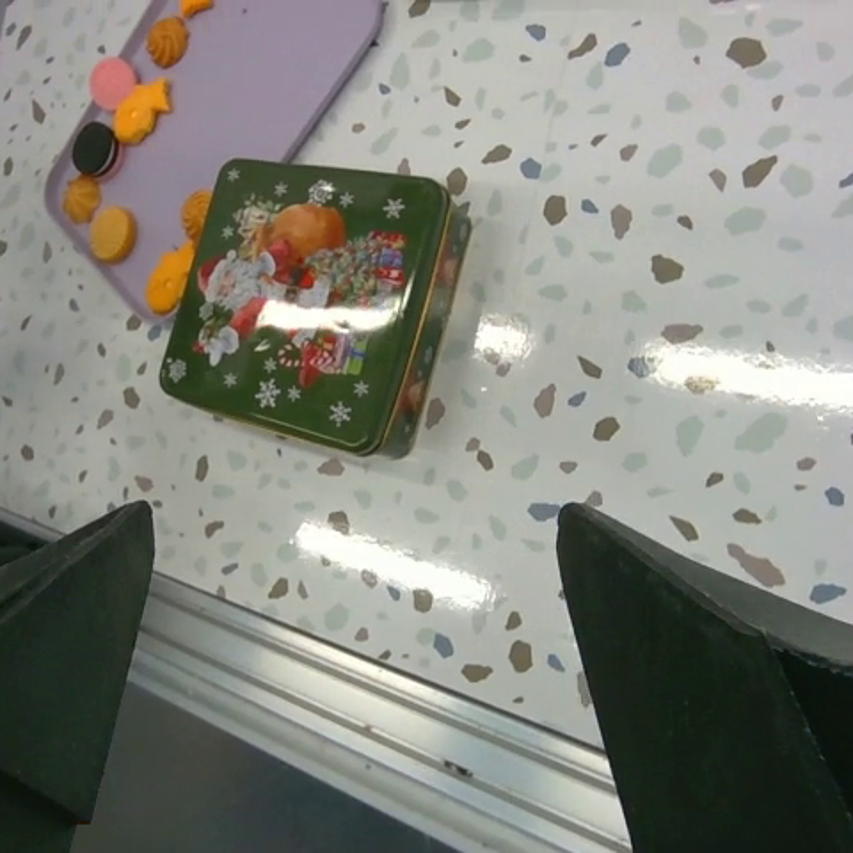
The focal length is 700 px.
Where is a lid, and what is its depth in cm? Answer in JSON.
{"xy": [297, 324], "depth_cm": 43.4}
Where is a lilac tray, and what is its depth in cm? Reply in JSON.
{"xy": [265, 66], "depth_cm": 54.1}
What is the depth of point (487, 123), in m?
0.454
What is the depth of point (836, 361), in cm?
35.7
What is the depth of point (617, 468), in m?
0.402
